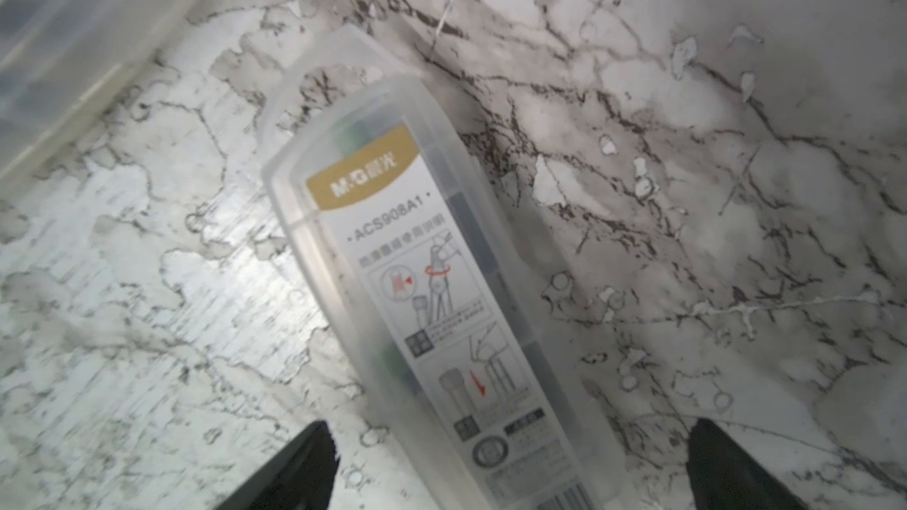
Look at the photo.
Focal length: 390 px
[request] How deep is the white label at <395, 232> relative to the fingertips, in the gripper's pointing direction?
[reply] About 0.012 metres.
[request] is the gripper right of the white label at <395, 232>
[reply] Yes.
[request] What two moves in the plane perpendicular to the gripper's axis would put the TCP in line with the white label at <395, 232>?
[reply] Left 0.026 metres; up 0.049 metres.
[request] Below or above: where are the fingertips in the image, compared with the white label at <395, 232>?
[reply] Below.
